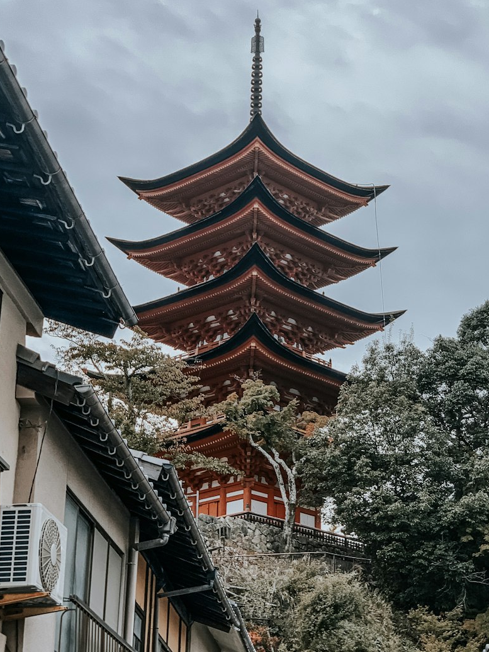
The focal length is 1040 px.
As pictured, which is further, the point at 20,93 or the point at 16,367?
the point at 16,367

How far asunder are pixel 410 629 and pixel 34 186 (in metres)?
28.1

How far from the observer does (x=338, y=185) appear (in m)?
50.5

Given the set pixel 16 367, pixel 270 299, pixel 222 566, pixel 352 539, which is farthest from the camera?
pixel 270 299

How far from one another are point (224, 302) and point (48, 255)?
1471 inches

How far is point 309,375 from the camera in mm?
43481

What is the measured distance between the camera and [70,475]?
361 inches

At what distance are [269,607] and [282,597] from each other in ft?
1.89

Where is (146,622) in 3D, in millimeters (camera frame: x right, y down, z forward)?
(-1150, 3492, 12288)

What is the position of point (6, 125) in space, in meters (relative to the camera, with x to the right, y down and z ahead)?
(-1.47, -1.24, 6.47)

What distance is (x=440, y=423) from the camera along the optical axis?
1468 inches

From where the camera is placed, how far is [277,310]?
46262mm

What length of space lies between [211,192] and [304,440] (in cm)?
1675

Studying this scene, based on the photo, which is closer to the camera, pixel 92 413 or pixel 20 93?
pixel 20 93

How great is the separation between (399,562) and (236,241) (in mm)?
18618

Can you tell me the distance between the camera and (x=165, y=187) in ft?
163

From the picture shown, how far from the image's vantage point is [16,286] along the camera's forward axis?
842cm

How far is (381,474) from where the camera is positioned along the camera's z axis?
114ft

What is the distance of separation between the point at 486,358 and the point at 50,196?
32164 millimetres

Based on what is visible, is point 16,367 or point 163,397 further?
point 163,397

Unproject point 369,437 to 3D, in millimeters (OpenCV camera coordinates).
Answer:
(4284, 3818, 35664)

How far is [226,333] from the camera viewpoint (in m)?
45.9

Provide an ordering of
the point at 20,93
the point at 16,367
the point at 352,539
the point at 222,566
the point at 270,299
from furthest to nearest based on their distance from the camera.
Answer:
the point at 270,299 > the point at 352,539 > the point at 222,566 > the point at 16,367 > the point at 20,93
